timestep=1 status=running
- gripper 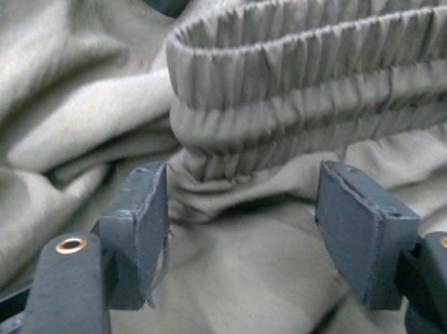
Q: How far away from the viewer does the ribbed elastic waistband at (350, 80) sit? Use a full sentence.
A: Looking through the camera, the ribbed elastic waistband at (350, 80) is about 12.9 cm away.
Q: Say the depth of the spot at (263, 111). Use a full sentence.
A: The distance from the camera to the spot at (263, 111) is 11.3 cm.
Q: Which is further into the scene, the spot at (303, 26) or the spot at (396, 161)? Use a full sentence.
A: From the camera's viewpoint, the farther of the spot at (303, 26) and the spot at (396, 161) is the spot at (396, 161).
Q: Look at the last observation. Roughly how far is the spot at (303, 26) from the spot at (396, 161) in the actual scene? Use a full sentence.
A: The distance separating the spot at (303, 26) and the spot at (396, 161) is roughly 7.6 cm.
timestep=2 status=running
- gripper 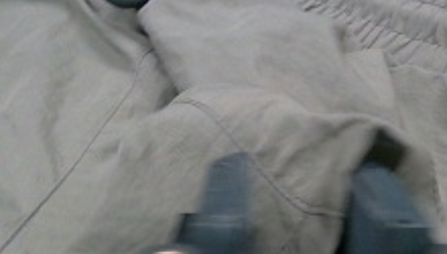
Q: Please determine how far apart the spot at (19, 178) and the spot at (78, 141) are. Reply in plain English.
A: Straight-line distance, the spot at (19, 178) to the spot at (78, 141): 2.5 cm.
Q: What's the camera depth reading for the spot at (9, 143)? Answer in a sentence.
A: The camera's distance to the spot at (9, 143) comes out to 18.4 cm.
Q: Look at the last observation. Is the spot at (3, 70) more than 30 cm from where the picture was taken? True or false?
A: false
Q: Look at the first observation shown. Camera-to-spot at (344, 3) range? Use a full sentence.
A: In camera coordinates, the spot at (344, 3) has a depth of 11.6 cm.
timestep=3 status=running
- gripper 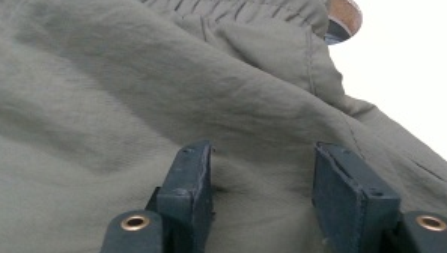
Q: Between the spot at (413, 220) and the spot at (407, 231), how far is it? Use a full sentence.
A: Between the spot at (407, 231) and the spot at (413, 220), the distance is 0.4 cm.
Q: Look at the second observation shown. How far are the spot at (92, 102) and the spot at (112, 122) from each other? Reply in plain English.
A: Straight-line distance, the spot at (92, 102) to the spot at (112, 122): 1.7 cm.
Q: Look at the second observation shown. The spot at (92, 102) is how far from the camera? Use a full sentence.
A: The camera sees the spot at (92, 102) at a depth of 19.3 cm.
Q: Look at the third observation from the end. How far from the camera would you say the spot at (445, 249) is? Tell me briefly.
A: The spot at (445, 249) sits 6.4 cm from the camera.
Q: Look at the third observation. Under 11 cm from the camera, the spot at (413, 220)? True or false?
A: true
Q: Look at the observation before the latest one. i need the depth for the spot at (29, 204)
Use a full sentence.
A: The z-distance from the camera to the spot at (29, 204) is 16.2 cm.
